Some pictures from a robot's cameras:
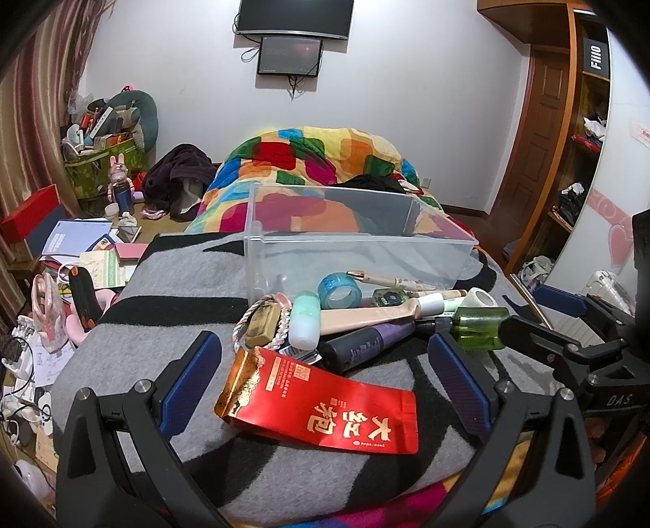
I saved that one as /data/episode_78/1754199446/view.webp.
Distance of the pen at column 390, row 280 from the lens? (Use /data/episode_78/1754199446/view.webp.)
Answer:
24.5cm
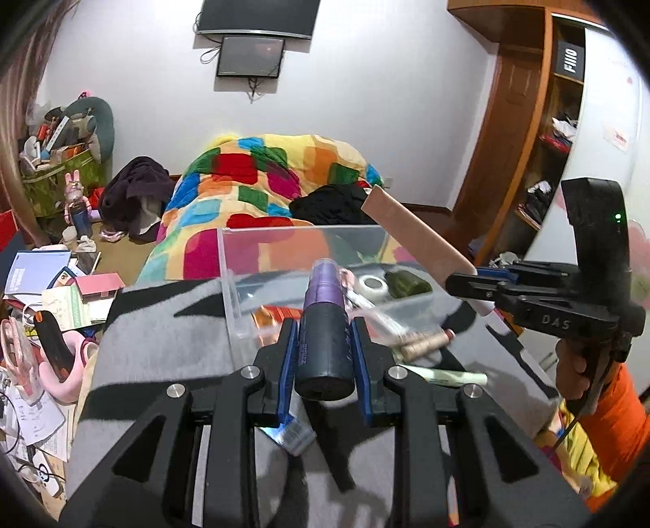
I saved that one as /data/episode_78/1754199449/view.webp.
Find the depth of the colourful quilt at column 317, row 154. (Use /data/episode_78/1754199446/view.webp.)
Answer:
89.3cm
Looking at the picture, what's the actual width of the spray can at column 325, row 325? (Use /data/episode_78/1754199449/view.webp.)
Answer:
2.2cm
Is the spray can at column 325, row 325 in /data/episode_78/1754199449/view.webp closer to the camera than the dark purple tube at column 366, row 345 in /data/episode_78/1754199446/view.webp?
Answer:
yes
